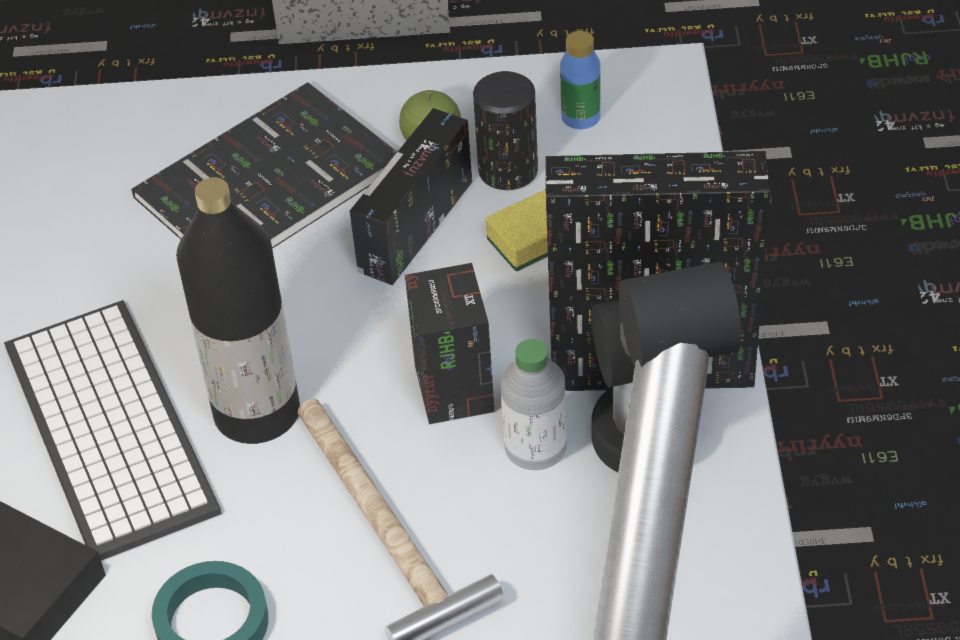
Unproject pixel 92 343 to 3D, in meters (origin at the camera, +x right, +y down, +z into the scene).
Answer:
(-0.397, 0.024, 2.119)

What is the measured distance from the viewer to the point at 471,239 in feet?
7.266

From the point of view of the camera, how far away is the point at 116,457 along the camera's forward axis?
201.9 centimetres

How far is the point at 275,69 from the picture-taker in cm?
347.8

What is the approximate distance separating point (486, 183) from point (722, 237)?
0.428 metres

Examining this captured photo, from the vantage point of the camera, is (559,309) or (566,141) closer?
(559,309)

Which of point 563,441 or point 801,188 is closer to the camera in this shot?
point 563,441

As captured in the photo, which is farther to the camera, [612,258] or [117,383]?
[117,383]

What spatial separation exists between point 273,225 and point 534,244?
28.5 cm

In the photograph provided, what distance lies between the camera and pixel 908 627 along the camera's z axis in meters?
2.693

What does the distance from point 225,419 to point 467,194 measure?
1.334ft

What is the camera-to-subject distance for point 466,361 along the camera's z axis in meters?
1.989

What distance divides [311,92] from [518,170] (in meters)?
0.282

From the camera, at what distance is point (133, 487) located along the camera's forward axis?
199.3 centimetres

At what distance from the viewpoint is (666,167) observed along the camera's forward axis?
188.0 centimetres

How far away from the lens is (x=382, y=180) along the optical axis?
2146 millimetres

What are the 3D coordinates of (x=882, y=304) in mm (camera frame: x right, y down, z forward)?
(597, -23, 3066)
